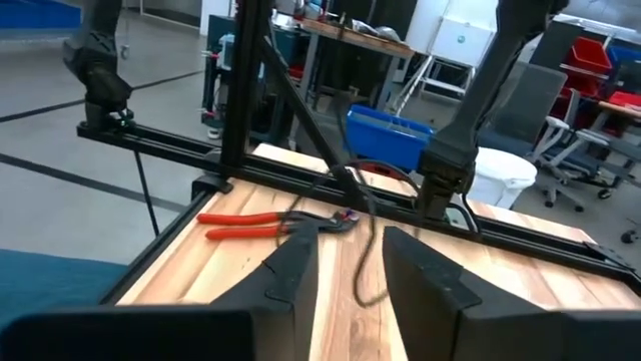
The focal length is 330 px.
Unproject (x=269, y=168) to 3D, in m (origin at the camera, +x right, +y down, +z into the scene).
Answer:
(-0.097, -0.024, 0.602)

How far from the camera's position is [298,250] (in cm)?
8.3

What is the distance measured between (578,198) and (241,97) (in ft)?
13.240

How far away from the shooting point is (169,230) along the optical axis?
1.344 ft

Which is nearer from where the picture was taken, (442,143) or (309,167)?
(442,143)

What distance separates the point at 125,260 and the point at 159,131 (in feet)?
3.080

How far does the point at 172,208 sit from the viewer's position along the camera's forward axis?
1670 millimetres

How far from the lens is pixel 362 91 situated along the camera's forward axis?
3.228m

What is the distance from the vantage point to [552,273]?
0.537 m

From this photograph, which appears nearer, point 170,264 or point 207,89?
point 170,264

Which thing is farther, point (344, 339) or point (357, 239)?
point (357, 239)

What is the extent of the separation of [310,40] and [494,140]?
5.070 ft

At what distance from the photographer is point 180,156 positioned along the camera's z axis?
22.23 inches

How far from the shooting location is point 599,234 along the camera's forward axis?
2.699 m

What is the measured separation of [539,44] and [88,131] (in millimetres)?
4663

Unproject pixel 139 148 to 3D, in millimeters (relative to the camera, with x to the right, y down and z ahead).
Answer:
(-322, -58, 568)

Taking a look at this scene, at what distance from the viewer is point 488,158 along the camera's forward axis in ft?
5.434
